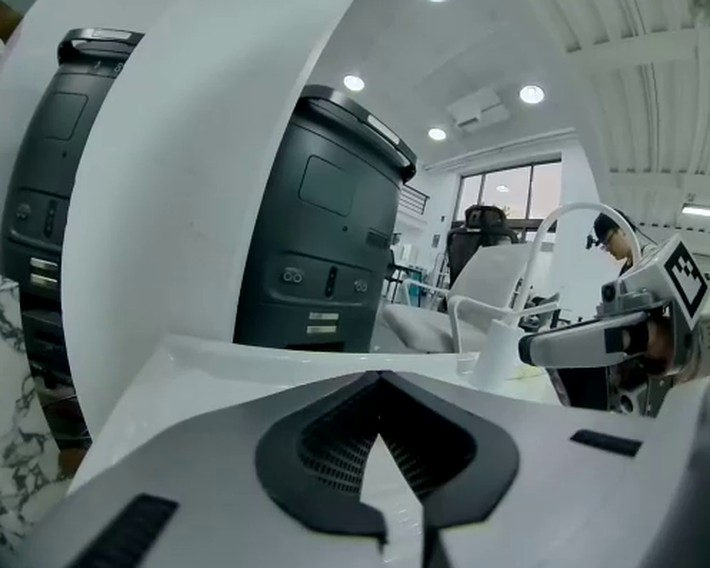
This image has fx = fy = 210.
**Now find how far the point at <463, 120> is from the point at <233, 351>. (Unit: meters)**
approx. 6.72 meters

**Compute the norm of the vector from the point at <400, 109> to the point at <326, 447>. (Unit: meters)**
approx. 6.63 meters

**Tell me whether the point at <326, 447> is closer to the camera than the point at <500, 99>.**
yep

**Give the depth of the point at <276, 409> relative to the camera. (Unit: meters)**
approx. 0.07 meters

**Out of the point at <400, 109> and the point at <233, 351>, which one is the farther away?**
the point at <400, 109>

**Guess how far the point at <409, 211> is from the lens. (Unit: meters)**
approx. 6.40 meters

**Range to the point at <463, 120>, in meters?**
approx. 4.34 meters

